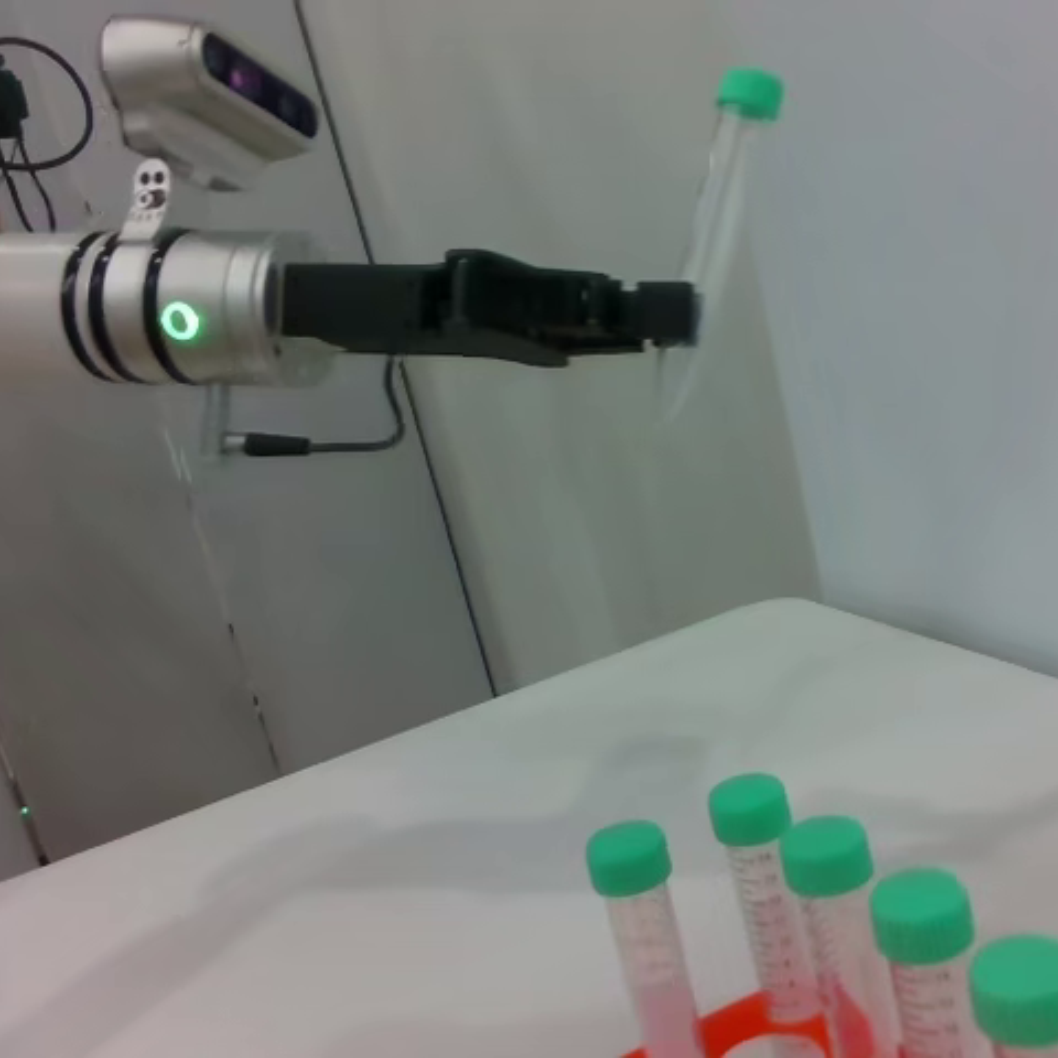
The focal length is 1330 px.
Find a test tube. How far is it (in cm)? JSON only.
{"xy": [627, 854], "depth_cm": 31.6}
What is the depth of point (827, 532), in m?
0.85
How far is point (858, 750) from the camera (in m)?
0.64
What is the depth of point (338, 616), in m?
2.06
